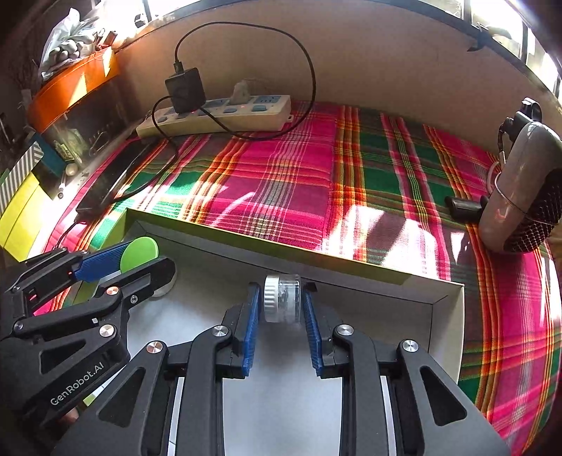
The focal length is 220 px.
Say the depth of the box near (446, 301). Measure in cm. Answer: 9.7
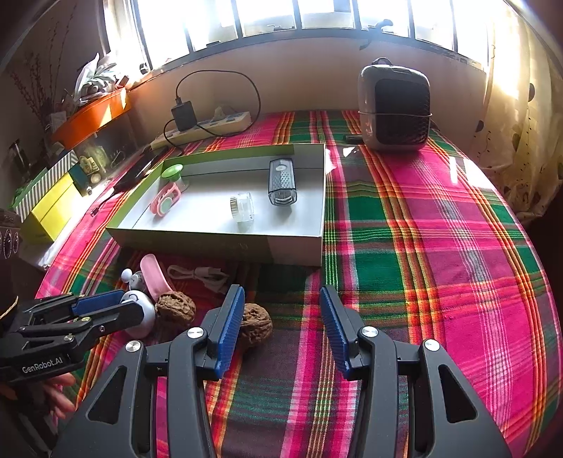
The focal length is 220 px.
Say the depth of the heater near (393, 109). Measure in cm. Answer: 22.5
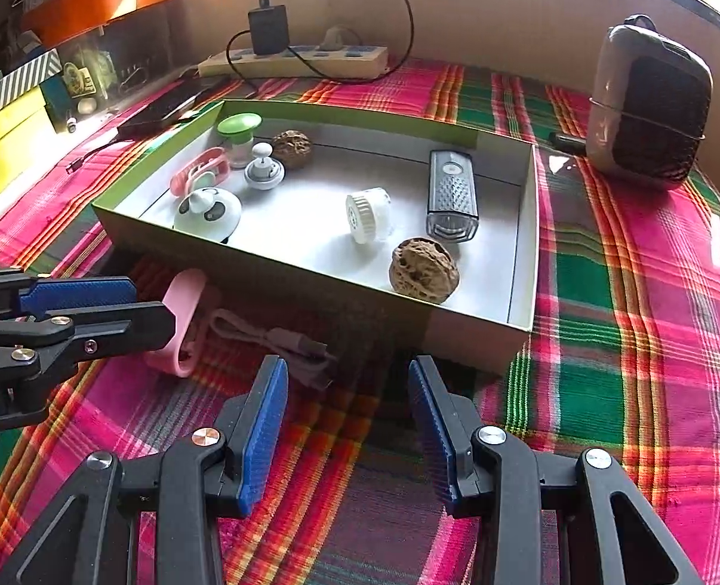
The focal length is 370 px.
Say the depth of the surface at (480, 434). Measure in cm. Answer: 7.9
